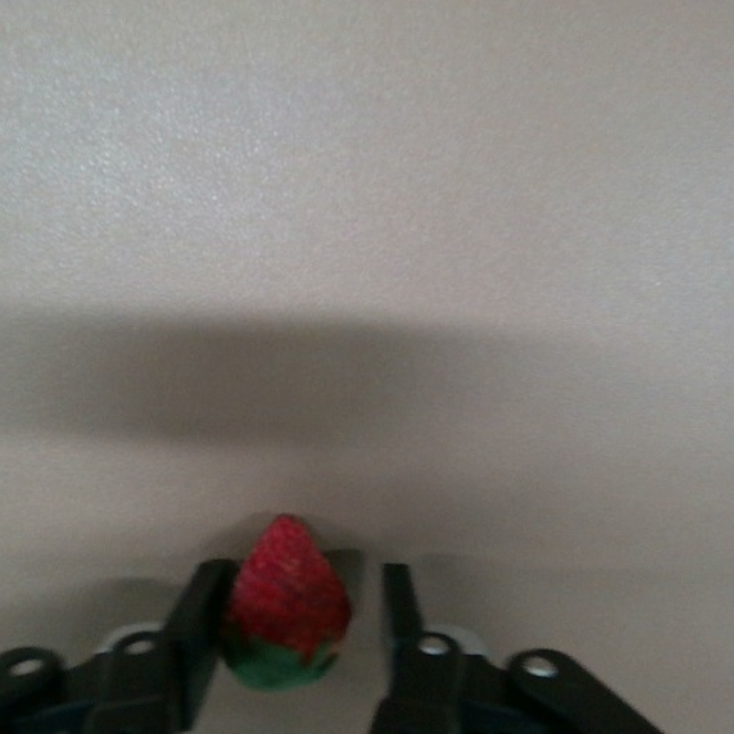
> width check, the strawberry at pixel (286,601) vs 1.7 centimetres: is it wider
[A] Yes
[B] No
[A]
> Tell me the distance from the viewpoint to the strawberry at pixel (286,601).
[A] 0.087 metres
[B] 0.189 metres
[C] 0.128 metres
[C]
